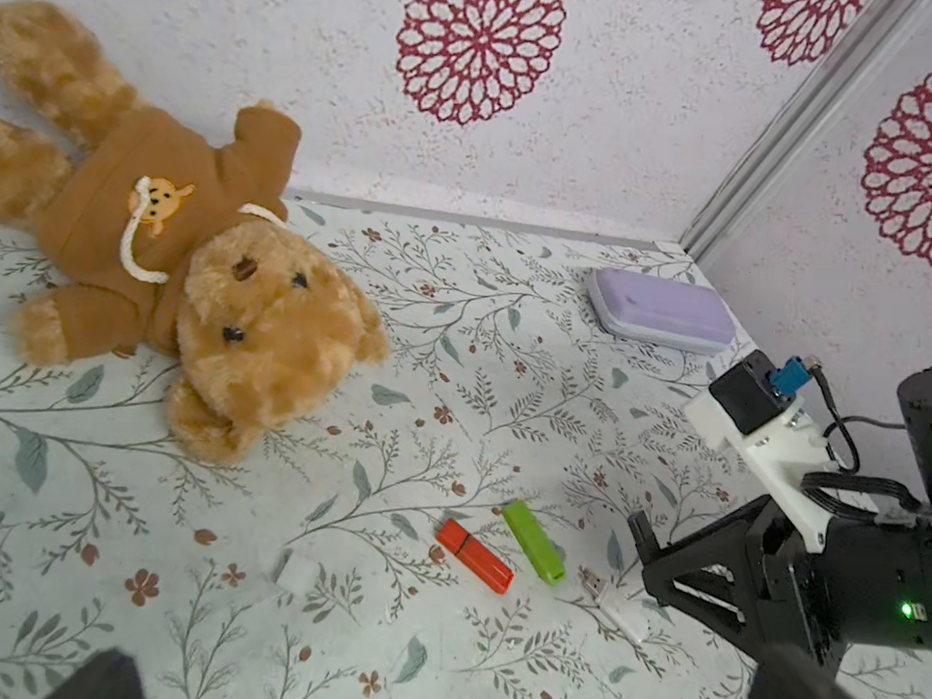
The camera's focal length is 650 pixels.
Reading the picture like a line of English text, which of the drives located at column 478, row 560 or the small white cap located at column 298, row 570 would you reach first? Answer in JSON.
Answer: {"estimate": "the small white cap"}
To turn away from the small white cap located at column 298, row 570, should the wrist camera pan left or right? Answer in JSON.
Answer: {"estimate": "right"}
